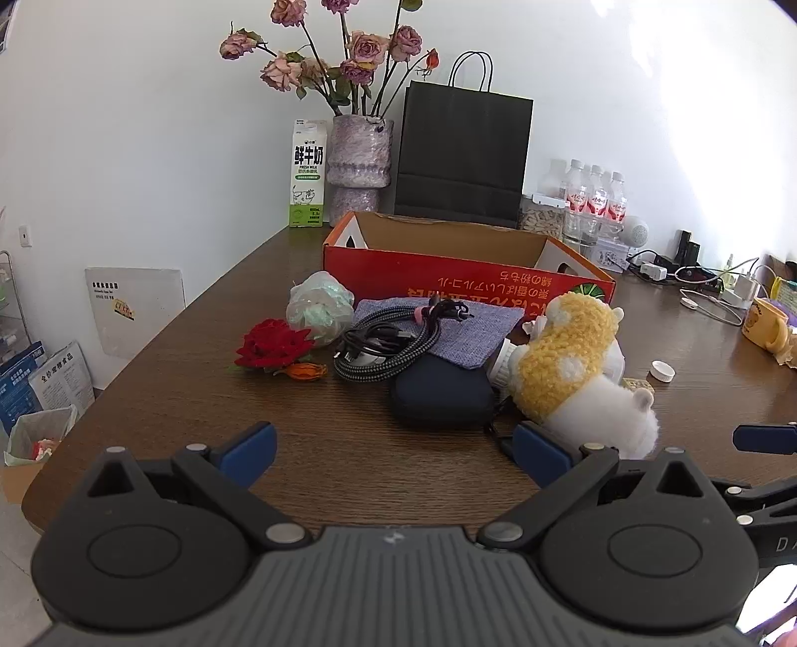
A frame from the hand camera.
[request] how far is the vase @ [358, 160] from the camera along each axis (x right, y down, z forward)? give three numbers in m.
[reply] [-0.072, -0.336, 0.669]
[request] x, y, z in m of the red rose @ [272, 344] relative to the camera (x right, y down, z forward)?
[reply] [-0.093, 0.009, 0.271]
